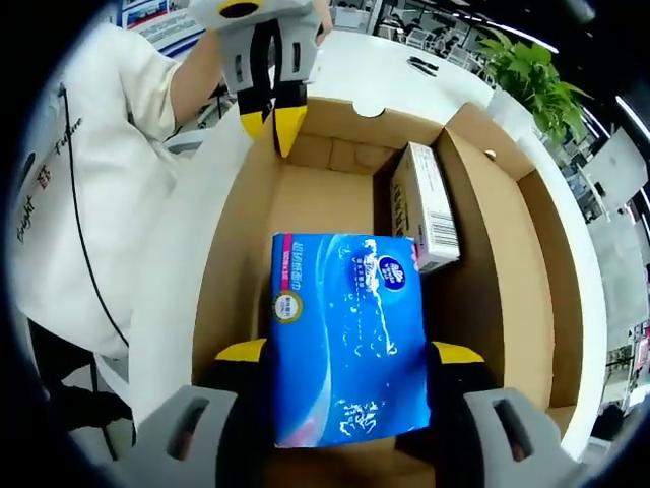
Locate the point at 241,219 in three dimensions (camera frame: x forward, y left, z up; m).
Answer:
(0.123, 0.063, 0.018)

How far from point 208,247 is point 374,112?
0.325 metres

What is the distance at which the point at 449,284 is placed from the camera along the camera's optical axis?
145 mm

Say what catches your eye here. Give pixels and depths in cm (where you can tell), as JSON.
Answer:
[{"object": "green plant", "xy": [528, 92]}, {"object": "white table", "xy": [376, 76], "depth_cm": 40.8}, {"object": "open cardboard shoe box", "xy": [508, 254], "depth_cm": 11.8}, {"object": "blue soft tissue pack", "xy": [345, 325], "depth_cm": 11.0}]

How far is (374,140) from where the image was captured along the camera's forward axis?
190 mm

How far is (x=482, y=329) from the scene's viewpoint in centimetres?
10.3

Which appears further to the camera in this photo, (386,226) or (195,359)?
(386,226)

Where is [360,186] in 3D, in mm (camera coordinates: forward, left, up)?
(232, -20, 68)

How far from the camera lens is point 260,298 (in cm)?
16.3

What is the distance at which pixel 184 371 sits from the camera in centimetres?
12.8

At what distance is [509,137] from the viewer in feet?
0.537

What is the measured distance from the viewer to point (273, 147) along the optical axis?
162 millimetres

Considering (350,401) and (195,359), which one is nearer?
(195,359)

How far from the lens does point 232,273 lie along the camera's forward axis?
0.378 feet

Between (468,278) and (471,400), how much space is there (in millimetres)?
92

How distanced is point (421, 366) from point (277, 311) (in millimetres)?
88

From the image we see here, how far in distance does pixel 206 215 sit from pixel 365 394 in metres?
0.220

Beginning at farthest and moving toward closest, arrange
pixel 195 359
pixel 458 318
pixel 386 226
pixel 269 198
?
1. pixel 386 226
2. pixel 269 198
3. pixel 458 318
4. pixel 195 359
